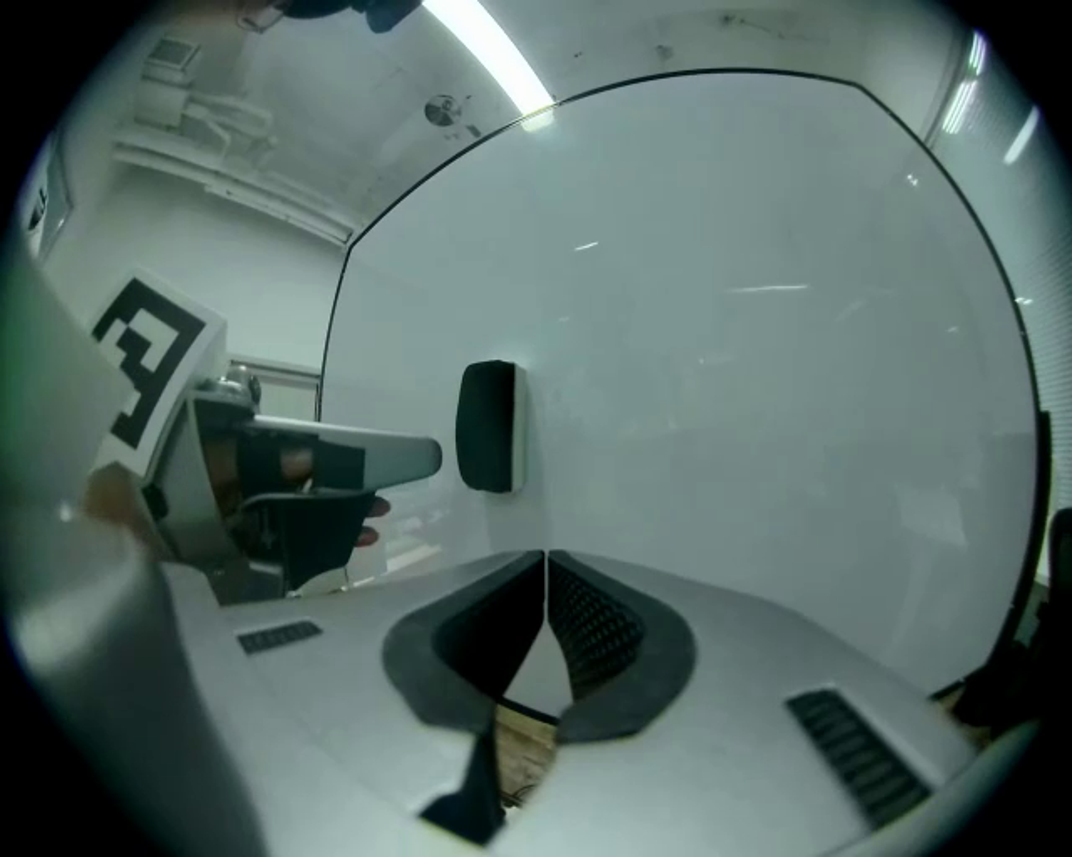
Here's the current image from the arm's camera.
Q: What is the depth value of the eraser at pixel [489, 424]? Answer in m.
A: 0.203
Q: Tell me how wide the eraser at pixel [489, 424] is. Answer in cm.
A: 5.9
